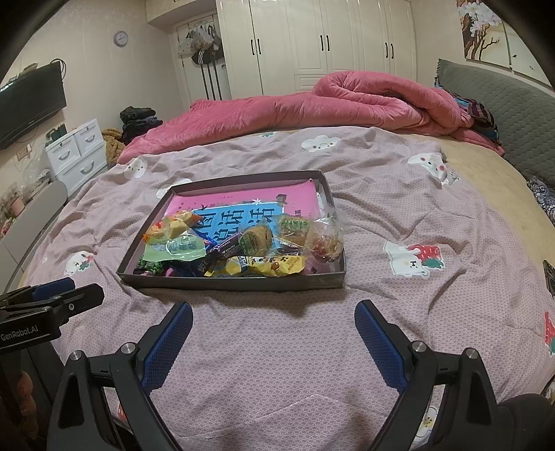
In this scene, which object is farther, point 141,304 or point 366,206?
point 366,206

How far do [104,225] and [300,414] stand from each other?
505mm

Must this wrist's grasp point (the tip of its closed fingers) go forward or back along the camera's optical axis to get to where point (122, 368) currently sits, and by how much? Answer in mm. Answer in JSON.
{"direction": "back", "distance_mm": 78}

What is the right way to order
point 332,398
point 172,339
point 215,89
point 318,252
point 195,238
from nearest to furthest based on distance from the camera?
point 172,339
point 332,398
point 318,252
point 195,238
point 215,89

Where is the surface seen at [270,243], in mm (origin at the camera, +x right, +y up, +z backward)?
(-5, -1, -238)

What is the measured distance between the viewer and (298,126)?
0.70 metres

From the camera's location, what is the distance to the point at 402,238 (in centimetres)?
27.6

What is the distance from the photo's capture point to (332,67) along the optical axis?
1.79 metres

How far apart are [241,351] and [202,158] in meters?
0.49

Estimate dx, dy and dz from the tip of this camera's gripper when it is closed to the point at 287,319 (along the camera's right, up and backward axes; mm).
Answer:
(11, -44, -83)

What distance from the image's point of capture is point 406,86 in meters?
0.59

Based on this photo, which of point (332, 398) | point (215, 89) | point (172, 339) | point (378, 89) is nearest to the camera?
point (172, 339)

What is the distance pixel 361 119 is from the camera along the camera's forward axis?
2.089 feet

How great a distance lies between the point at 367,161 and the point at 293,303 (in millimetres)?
328

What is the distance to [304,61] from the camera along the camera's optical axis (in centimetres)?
177.3

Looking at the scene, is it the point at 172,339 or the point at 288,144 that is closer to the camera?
the point at 172,339

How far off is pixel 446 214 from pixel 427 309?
20.6 centimetres

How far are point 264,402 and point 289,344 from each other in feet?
0.20

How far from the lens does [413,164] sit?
1.151ft

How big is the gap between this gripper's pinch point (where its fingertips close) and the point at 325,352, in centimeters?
9.2

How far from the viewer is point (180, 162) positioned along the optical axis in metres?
0.50

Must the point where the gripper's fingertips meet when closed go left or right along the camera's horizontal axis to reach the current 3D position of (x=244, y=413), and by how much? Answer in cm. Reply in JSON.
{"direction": "left", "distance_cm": 2.7}

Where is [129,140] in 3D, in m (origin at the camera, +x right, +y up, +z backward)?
(-1.328, 0.933, -1.449)

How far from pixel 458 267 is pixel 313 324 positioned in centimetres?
21.7

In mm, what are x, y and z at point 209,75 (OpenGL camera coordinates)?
(-992, 2525, -2361)

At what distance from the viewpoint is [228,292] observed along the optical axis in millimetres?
235
